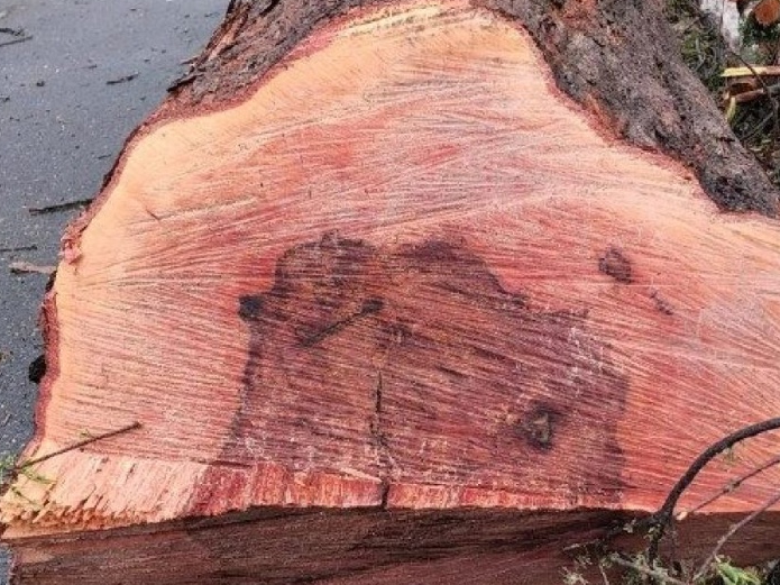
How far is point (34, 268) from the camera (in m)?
2.795
